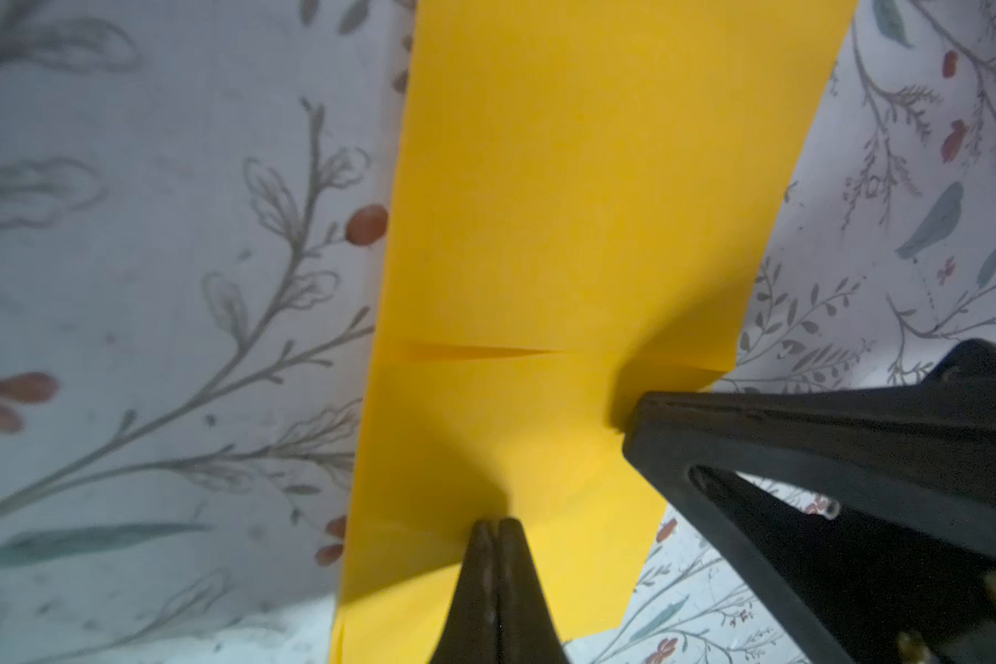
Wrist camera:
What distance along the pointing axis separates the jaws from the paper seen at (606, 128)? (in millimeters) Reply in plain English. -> The forward offset of the paper seen at (606, 128) from the gripper's fingertips along the approach axis is 21 mm.
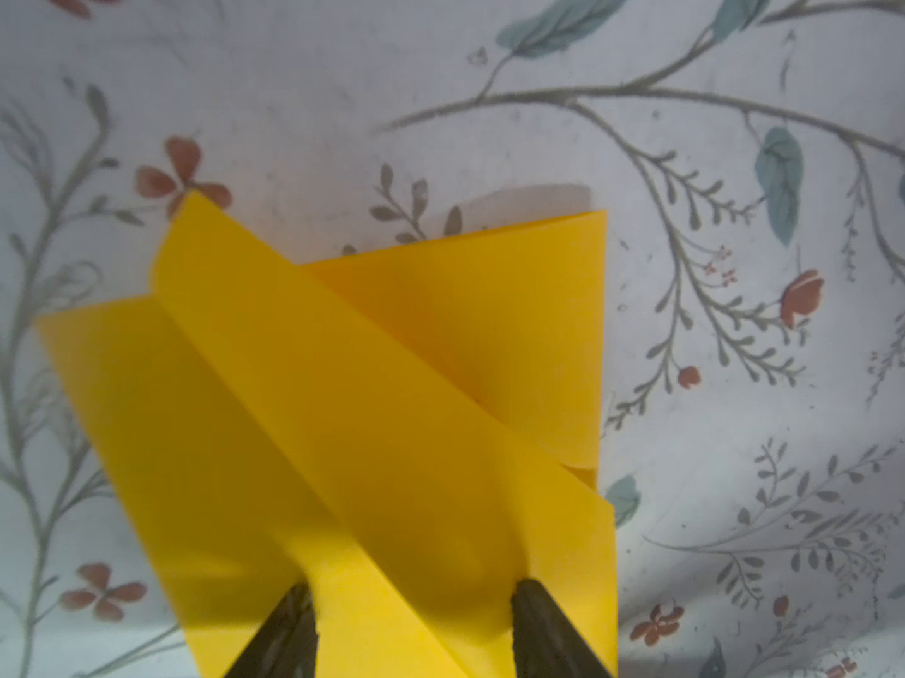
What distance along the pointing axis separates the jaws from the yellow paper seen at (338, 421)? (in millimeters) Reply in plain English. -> The forward offset of the yellow paper seen at (338, 421) from the gripper's fingertips along the approach axis is 5 mm.
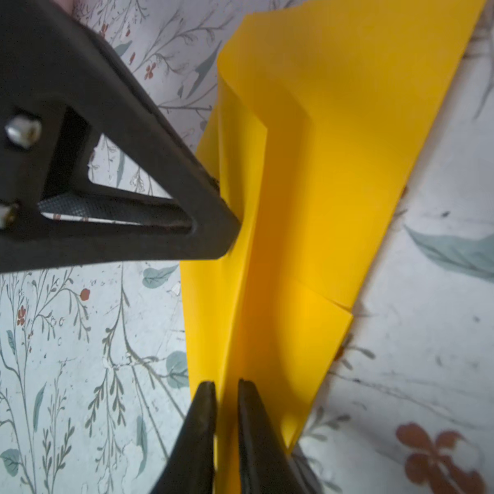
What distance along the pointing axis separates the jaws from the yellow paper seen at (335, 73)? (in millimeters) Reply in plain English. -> The forward offset of the yellow paper seen at (335, 73) from the gripper's fingertips along the approach axis is 53 mm.
